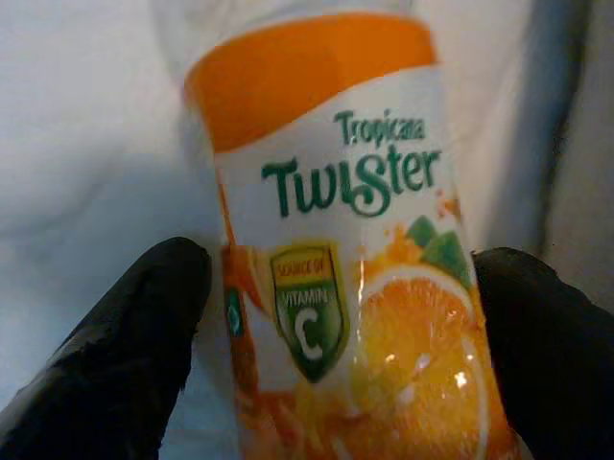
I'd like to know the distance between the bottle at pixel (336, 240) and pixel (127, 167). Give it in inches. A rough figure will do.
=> 3in
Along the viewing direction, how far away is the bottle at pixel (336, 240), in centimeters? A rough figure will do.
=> 7cm
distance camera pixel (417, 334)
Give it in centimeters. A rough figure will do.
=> 7cm
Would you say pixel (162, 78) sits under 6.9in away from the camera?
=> Yep
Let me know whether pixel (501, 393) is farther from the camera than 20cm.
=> Nope
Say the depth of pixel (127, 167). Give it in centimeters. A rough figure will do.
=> 10cm
